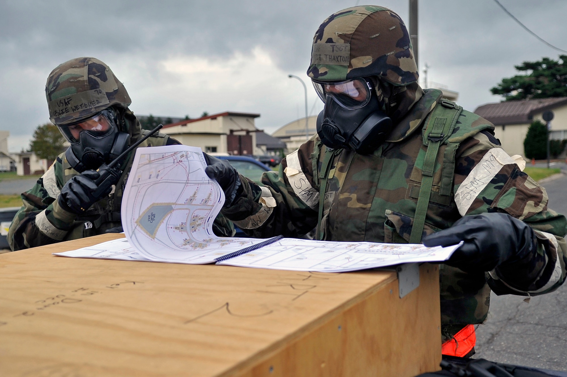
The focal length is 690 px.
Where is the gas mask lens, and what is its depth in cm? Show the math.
Location: (345, 92)
Edge pixels: (315, 89), (370, 94)
Span in pixels = √((370 − 315)² + (94 − 89)²) = 55 px
Real span ≈ 15.1 cm
Depth = focal length × real span ÷ span in pixels = 690 × 15.1 ÷ 55 = 189.4 cm
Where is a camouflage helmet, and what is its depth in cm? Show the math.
Location: (363, 47)
Edge pixels: (313, 44), (412, 50)
Span in pixels = √((412 − 313)² + (50 − 44)²) = 99 px
Real span ≈ 26.9 cm
Depth = focal length × real span ÷ span in pixels = 690 × 26.9 ÷ 99 = 187.5 cm
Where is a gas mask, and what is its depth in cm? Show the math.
Location: (351, 115)
Edge pixels: (314, 80), (376, 147)
Span in pixels = √((376 − 314)² + (147 − 80)²) = 91 px
Real span ≈ 24.6 cm
Depth = focal length × real span ÷ span in pixels = 690 × 24.6 ÷ 91 = 186.5 cm
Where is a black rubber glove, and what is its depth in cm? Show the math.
Location: (485, 240)
Edge pixels: (424, 244), (535, 238)
Span in pixels = √((535 − 424)² + (244 − 238)²) = 111 px
Real span ≈ 22.4 cm
Depth = focal length × real span ÷ span in pixels = 690 × 22.4 ÷ 111 = 139.2 cm
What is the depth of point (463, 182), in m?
1.69
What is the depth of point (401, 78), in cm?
184.6
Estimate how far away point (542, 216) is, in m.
1.59
